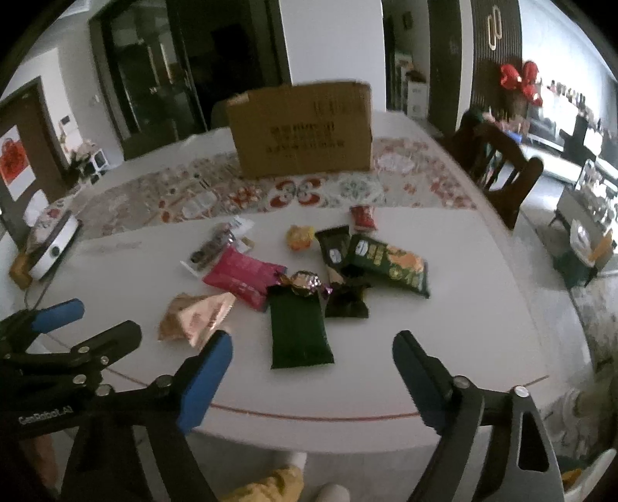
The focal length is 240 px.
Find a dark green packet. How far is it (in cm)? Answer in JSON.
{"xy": [297, 321], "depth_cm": 21.2}
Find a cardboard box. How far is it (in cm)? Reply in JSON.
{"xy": [314, 128], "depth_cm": 33.2}
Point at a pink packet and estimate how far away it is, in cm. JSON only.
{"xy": [239, 274], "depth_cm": 24.1}
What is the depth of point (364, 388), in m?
0.175
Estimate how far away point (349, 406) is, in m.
0.167
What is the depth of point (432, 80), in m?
2.269
